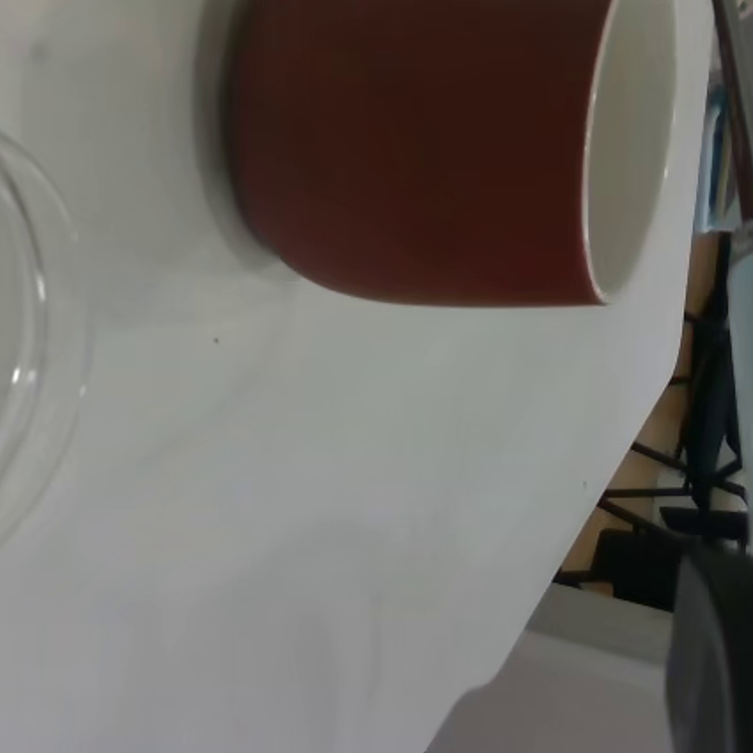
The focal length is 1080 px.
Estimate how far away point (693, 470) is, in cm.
371.8
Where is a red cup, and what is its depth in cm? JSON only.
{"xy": [449, 110], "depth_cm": 22.1}
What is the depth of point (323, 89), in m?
0.23
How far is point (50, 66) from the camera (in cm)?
20.3
